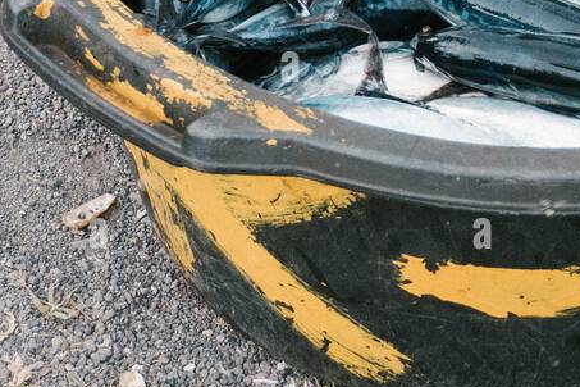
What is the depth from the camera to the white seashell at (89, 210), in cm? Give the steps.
Edge pixels: (64, 227), (116, 199)
Physical span across the line of sight ~ 10.8 cm
Span in the image = sqrt((116 - 64)**2 + (227 - 199)**2) = 59 px
Focal length ~ 1580 px
Depth = focal length * physical span / span in the image = 1580 * 10.8 / 59 = 289.2 cm
